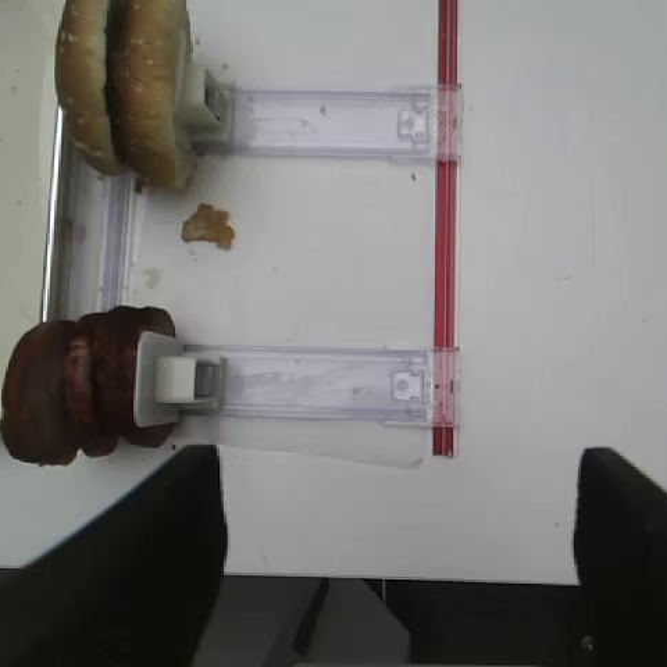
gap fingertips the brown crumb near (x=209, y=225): 253 mm.
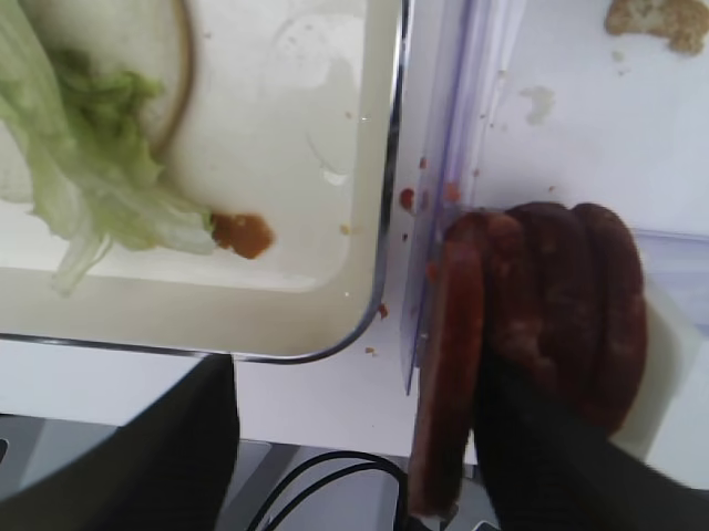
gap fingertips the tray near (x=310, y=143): 74 mm.
